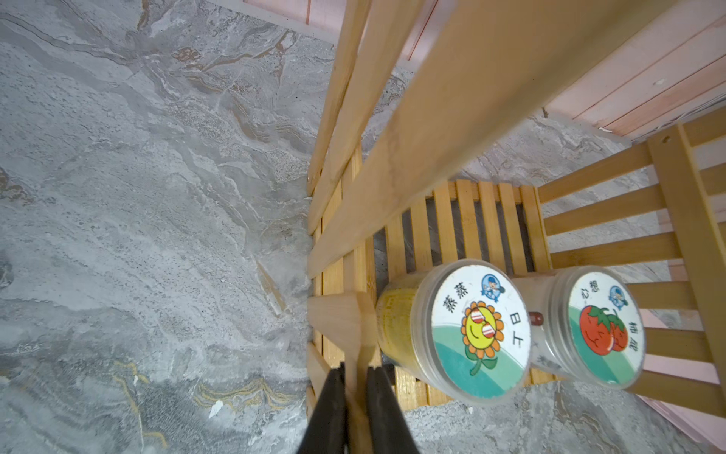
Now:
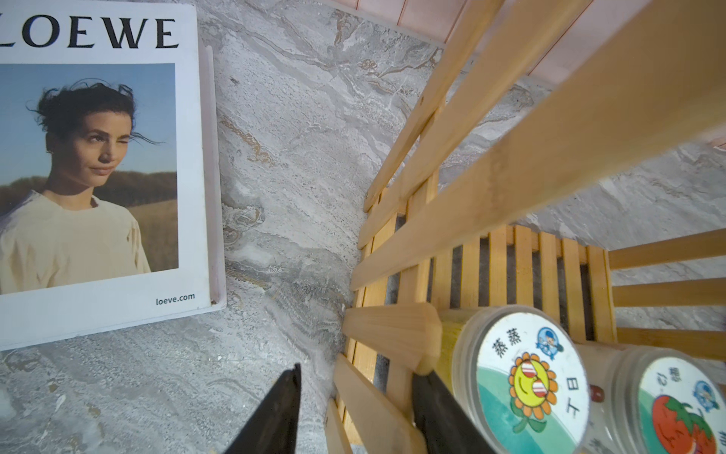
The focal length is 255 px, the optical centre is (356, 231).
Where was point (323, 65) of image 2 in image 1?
[119, 57]
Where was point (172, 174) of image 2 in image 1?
out of view
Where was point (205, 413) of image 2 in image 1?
out of view
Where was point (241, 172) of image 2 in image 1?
out of view
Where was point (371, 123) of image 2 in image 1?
[189, 133]
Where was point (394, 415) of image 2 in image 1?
moved
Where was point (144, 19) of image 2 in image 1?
out of view
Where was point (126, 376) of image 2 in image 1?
out of view
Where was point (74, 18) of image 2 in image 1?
out of view
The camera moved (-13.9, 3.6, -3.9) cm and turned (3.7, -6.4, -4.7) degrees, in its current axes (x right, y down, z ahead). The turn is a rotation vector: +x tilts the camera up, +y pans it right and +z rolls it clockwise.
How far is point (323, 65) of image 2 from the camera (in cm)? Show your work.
Same point in image 1: (119, 57)
Lens distortion: small, but non-square pixels can throw off triangulation
Depth by eye ≈ 30.6 cm
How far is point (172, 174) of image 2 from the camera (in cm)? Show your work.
Same point in image 1: out of view, so can't triangulate
Depth by eye ≈ 20.0 cm
